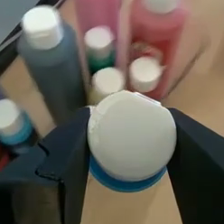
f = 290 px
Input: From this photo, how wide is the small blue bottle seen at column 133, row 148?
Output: roughly 1.0 inches
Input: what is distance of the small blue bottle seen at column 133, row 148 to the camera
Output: roughly 3.4 inches
